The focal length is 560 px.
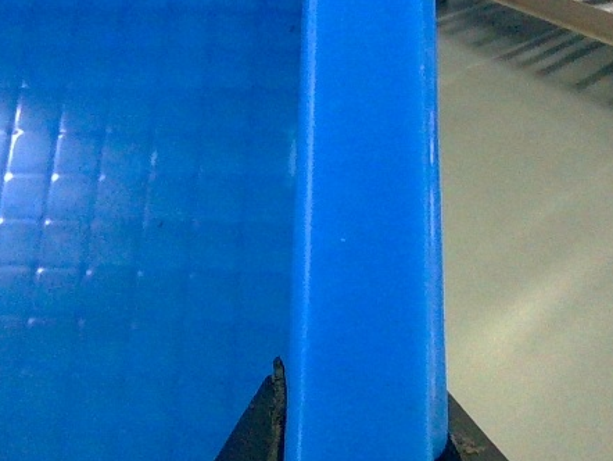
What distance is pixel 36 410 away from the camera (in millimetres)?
210

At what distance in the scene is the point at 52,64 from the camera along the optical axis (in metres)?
0.253

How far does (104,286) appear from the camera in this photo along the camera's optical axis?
22.5cm

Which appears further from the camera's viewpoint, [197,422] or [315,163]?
[197,422]

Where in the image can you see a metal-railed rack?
(610, 20)

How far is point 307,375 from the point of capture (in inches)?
2.61

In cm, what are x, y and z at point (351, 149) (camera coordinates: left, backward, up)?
(-0.6, -7.3, 1.0)

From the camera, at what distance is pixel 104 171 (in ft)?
0.781

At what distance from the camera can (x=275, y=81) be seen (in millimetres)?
245

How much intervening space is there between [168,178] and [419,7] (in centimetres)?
17.2

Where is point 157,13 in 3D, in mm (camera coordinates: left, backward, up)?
(68, -256, 99)

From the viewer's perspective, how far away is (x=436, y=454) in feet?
0.228

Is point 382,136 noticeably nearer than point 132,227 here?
Yes

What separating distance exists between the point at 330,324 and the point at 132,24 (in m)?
0.230

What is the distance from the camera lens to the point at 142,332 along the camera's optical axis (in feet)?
0.715

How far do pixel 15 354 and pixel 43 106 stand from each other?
0.110 m

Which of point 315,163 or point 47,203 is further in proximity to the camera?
point 47,203

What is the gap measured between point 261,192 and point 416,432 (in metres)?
0.176
